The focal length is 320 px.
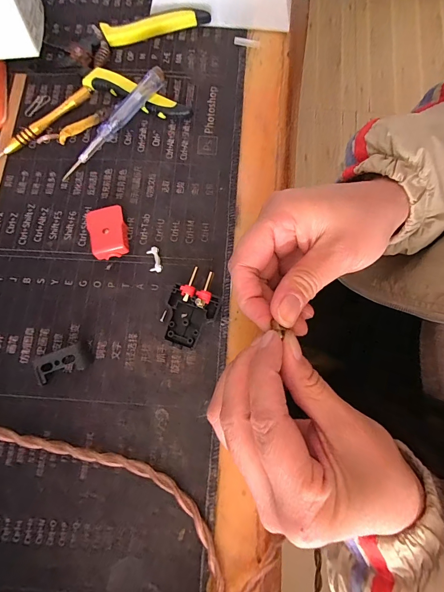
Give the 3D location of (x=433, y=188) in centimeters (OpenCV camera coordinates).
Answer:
(14.2, -7.3, 20.1)

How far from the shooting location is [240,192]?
26.7cm

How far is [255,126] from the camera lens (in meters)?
0.272

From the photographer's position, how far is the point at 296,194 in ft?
0.600

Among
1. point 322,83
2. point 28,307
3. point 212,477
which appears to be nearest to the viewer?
point 212,477

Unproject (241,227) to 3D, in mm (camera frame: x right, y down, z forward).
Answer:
(17, -60, 264)

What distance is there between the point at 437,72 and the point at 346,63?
0.347 metres

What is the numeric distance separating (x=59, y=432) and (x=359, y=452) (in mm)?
204

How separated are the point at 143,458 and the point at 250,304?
0.143 m

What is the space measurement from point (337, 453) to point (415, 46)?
151.2cm

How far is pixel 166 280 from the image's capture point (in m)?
0.260

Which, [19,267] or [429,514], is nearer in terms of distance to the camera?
[429,514]

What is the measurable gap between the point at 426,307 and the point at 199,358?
189 millimetres

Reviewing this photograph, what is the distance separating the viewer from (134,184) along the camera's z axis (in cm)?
27.0

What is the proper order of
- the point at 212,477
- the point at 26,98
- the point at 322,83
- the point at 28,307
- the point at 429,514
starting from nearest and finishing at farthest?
the point at 429,514 < the point at 212,477 < the point at 28,307 < the point at 26,98 < the point at 322,83

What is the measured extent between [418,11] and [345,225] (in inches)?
59.67

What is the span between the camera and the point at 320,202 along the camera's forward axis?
0.180m

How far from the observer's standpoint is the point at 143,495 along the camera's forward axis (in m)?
0.243

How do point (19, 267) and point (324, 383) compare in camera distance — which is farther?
point (19, 267)

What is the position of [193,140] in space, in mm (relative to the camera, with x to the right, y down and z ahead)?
(-24, -141, 275)

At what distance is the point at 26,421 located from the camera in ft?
0.818

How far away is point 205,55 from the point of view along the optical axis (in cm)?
28.5
